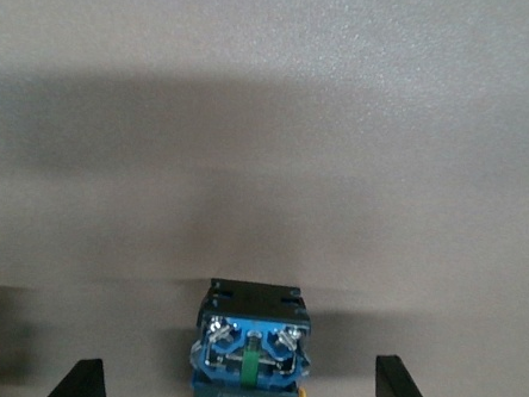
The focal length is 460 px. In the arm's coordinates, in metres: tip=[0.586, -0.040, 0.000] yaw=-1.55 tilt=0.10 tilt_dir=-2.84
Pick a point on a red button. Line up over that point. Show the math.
Red button: pixel (250, 357)
Where the gripper would land: (240, 365)
Gap right in the picture ≈ 0.004 m
Gap up in the picture ≈ 0.016 m
Picture right, in the arm's axes = (cos(yaw), sin(yaw)) = (cos(-1.55), sin(-1.55)) = (0.021, -1.000)
Picture up, in the arm's axes = (-sin(yaw), cos(yaw)) = (1.000, 0.021)
Move = gap right × picture right + gap up × picture up = 0.004 × (0.021, -1.000) + 0.016 × (1.000, 0.021) = (0.016, -0.004) m
Target = tip + move = (0.586, -0.040) + (0.016, -0.004) = (0.602, -0.044) m
Length of the move = √(0.016² + (-0.004)²) = 0.016 m
Lined up before the move (within 0.02 m)? 0.016 < 0.02, so yes
